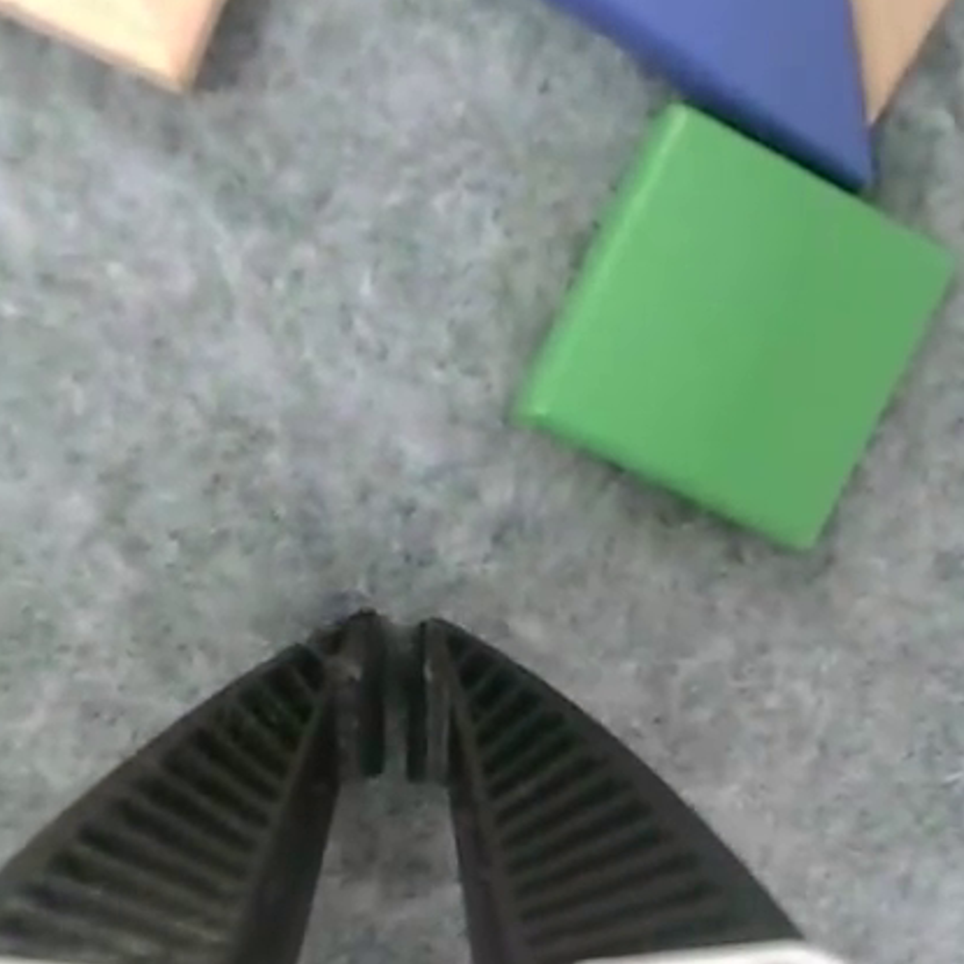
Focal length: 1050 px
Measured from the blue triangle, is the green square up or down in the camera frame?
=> Down.
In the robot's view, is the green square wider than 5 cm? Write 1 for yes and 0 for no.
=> 0
